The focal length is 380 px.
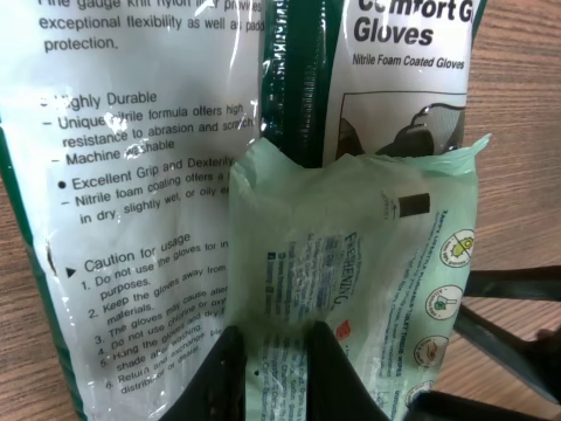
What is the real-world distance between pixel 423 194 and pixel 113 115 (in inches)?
2.97

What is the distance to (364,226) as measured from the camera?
0.092m

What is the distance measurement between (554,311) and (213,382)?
0.931ft

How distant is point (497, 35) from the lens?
139mm

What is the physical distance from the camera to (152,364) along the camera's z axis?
0.101 metres

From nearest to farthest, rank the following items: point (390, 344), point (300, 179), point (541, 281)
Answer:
point (300, 179)
point (390, 344)
point (541, 281)

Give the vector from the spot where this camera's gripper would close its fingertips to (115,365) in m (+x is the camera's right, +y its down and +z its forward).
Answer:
(-0.040, 0.005, 0.000)

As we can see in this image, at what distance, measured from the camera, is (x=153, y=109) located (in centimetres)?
7.8

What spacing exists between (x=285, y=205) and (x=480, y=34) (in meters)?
0.107

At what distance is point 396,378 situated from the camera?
120 mm

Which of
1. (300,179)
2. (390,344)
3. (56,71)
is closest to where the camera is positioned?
(56,71)

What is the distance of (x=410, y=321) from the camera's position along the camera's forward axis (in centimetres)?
11.4

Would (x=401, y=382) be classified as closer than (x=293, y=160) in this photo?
No

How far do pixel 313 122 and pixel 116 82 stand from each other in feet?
0.156

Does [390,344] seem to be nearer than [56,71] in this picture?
No

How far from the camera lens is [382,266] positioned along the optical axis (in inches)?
3.97

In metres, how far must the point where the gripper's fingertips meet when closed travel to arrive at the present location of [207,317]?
0.021

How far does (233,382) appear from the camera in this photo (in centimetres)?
8.1

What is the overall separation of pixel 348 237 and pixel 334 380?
0.107 feet

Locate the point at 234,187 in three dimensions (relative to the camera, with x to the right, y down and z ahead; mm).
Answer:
(-10, -5, 84)

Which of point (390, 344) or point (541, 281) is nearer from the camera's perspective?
point (390, 344)

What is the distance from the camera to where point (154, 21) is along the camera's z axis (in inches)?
2.89

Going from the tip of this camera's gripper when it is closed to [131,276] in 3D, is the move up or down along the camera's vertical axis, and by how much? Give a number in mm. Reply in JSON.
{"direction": "up", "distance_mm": 19}

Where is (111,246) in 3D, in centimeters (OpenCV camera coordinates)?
(-3.7, 0.8, 8.3)

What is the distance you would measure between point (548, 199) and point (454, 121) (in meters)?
0.125

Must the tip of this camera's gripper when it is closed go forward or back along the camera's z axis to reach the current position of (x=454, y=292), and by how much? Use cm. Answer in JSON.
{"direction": "forward", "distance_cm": 2.0}

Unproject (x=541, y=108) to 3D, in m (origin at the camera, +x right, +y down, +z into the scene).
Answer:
(0.117, -0.046, 0.170)
